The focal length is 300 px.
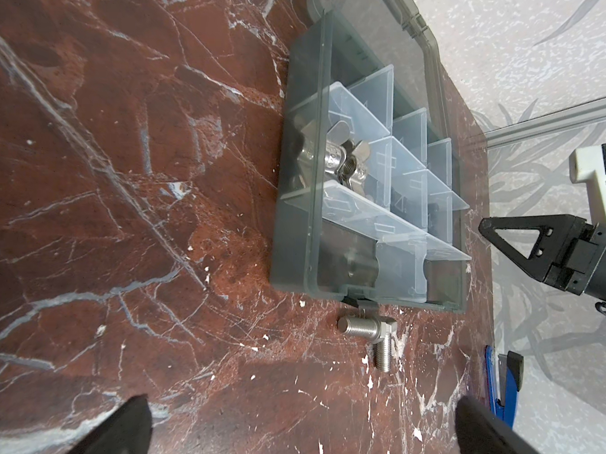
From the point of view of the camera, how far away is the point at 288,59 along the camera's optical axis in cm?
26.1

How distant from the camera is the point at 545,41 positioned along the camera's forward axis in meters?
0.55

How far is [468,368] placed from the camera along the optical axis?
1.707 feet

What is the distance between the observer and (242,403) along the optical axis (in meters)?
0.19

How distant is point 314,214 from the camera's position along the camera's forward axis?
0.19 metres

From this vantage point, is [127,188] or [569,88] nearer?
[127,188]

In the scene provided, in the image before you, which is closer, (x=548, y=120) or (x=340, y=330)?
(x=340, y=330)

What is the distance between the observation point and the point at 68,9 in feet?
0.50

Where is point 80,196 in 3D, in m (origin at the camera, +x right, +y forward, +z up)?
(-0.105, 0.145, 0.013)

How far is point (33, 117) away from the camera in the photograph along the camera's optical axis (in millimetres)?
137

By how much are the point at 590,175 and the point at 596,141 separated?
1.709ft

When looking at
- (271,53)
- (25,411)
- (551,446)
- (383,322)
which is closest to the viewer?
(25,411)

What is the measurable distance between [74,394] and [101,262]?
5.6 centimetres

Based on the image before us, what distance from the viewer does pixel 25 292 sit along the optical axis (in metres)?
0.13

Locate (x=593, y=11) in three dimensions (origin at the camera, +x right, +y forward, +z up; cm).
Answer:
(45.9, 49.0, 31.8)

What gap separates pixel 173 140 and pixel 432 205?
29.5 cm

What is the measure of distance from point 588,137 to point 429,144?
570mm

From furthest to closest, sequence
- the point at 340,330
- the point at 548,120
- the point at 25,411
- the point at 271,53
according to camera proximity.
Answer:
the point at 548,120 → the point at 340,330 → the point at 271,53 → the point at 25,411

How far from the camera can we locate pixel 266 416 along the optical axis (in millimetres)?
206

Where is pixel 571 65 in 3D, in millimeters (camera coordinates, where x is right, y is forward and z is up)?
(514, 589, 288)

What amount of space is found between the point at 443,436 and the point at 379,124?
0.42 meters

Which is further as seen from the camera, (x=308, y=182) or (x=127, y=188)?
(x=308, y=182)

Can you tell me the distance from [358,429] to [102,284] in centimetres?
25.1
